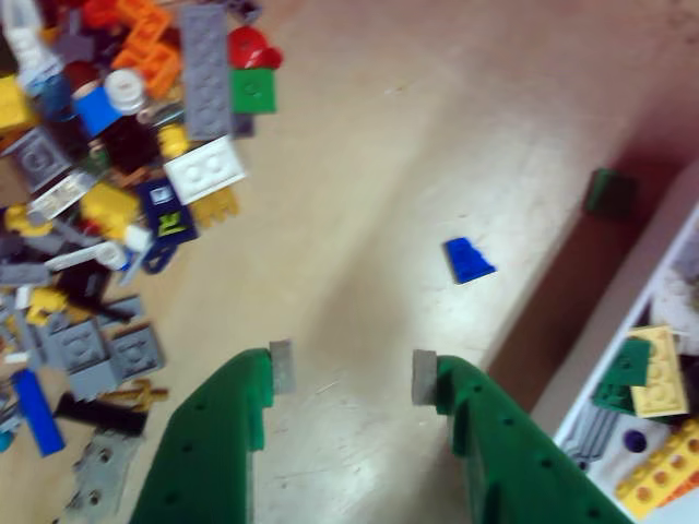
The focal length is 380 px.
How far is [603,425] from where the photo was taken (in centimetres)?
20.1

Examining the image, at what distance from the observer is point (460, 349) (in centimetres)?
21.8

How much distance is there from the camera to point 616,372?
0.190 metres

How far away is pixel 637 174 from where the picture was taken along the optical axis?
0.210 metres

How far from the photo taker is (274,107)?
0.703 ft

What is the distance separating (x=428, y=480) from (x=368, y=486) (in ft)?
0.115

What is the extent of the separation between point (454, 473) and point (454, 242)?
5.24 inches

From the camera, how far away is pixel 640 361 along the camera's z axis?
18.7 cm

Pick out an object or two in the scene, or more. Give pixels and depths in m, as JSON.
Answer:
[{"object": "small blue Lego wedge", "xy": [470, 260], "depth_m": 0.215}]

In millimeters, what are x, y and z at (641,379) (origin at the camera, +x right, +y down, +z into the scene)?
(145, 55, 186)

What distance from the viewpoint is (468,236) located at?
217 millimetres

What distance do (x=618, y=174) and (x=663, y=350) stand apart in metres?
0.096

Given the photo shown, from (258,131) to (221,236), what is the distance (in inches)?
2.55

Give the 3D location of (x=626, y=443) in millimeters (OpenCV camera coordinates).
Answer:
(150, 95, 203)

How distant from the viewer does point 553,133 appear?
213 millimetres
